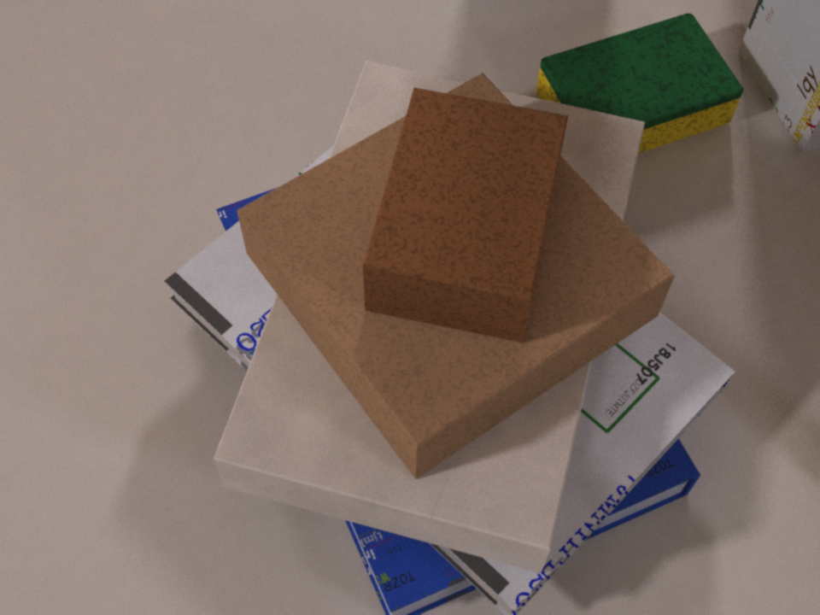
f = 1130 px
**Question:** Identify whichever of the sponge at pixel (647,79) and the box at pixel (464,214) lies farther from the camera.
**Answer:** Farther: the sponge

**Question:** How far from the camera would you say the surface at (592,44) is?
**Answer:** Around 22.2 inches.

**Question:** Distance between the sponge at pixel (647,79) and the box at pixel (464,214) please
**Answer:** Approximately 8.4 inches.

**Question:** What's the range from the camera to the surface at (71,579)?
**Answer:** 18.1 inches or so.

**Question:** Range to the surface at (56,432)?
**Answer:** That's 19.4 inches.

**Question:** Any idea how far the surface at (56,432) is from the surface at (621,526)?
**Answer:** Looks like 9.7 inches.

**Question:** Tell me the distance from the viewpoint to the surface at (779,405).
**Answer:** That's 19.7 inches.

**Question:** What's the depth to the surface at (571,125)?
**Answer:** Its depth is about 19.1 inches.

